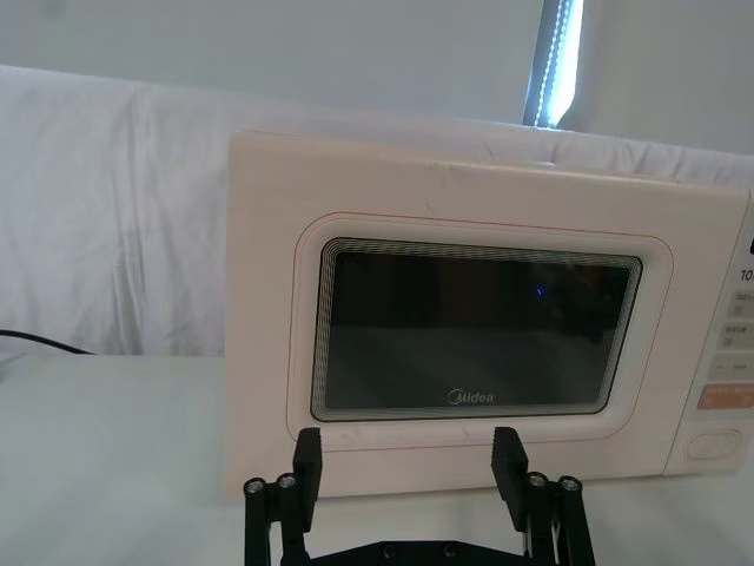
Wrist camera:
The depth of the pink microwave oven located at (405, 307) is 30.4 cm.
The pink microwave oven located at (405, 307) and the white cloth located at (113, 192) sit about 42.9 cm from each other.
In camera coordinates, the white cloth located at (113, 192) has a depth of 54.7 cm.
